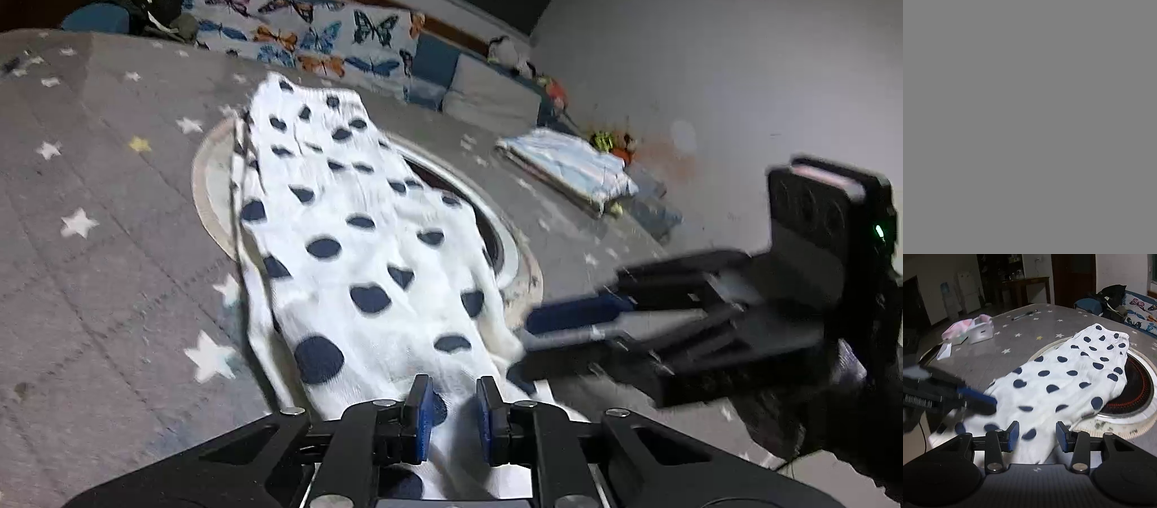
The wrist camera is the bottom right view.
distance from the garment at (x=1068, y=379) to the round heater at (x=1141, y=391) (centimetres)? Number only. 15.8
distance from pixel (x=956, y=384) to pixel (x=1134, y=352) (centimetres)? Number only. 42.4
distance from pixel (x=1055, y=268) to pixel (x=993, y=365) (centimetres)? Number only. 264.2
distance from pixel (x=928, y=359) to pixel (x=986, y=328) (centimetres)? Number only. 24.3
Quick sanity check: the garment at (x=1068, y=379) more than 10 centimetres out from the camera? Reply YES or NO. YES
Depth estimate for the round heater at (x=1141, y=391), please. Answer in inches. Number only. 9.1
